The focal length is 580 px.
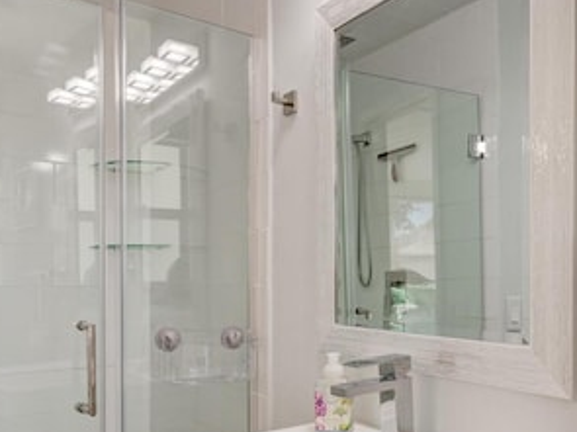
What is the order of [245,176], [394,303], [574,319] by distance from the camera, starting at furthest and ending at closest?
[245,176] → [394,303] → [574,319]

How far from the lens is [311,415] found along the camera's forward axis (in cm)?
157

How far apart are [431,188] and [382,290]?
10.8 inches

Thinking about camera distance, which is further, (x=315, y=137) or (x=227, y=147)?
(x=227, y=147)

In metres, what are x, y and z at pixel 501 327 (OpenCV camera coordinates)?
(0.40, 0.21, 1.03)

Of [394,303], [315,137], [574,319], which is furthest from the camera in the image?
[315,137]

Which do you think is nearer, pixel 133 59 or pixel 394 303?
pixel 394 303

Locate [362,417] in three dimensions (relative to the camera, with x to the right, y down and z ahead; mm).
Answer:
(184, 495, 1355)

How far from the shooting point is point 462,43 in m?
1.18

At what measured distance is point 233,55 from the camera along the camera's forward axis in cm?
193

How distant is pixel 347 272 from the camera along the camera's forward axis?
1.46 meters

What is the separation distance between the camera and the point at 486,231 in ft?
3.59

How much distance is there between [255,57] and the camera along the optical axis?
1.93 meters

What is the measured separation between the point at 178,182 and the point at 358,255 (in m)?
0.68

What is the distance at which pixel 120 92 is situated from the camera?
1.82m

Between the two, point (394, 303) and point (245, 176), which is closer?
point (394, 303)

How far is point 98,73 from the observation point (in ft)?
6.54

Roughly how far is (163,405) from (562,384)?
1.24m

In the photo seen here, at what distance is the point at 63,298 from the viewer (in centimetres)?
196

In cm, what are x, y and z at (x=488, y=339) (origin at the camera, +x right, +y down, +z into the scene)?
(38, 24, 105)

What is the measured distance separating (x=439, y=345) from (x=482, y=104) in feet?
1.60

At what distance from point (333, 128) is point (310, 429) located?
0.76m

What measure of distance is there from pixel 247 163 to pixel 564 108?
112 centimetres
